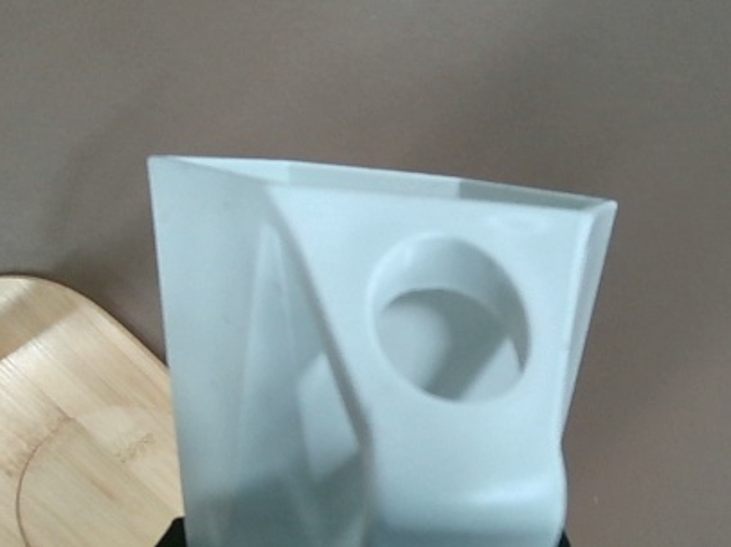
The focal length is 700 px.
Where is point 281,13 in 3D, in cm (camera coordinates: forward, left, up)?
(39.8, 4.6, 14.4)

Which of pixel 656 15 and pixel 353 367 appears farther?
pixel 656 15

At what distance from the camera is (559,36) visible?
0.425 meters

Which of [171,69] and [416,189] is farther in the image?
[171,69]

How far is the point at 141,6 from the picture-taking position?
386 millimetres

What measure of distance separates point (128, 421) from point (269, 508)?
310 mm

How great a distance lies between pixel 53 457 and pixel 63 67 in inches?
8.35

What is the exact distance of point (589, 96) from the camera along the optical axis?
43.2 centimetres

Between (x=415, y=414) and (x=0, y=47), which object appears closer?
(x=415, y=414)

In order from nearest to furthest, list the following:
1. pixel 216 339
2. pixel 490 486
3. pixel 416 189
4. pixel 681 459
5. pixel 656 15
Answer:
pixel 490 486
pixel 216 339
pixel 416 189
pixel 656 15
pixel 681 459

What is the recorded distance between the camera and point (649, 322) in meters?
0.456

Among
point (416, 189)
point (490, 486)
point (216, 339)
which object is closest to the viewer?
point (490, 486)

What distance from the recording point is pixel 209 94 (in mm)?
396

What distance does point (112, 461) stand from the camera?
397 millimetres

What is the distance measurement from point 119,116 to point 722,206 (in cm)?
38.0

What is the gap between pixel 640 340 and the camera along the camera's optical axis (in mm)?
457

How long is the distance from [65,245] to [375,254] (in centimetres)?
33.8

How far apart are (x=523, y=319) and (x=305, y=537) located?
0.049m

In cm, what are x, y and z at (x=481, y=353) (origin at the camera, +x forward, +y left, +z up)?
(10.4, -1.8, -1.2)

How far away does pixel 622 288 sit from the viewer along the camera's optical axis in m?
0.450

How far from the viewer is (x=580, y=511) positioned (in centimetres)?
46.4

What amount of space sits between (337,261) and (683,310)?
0.425 meters

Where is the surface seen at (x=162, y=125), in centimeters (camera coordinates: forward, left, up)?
(39.4, 11.0, 8.1)
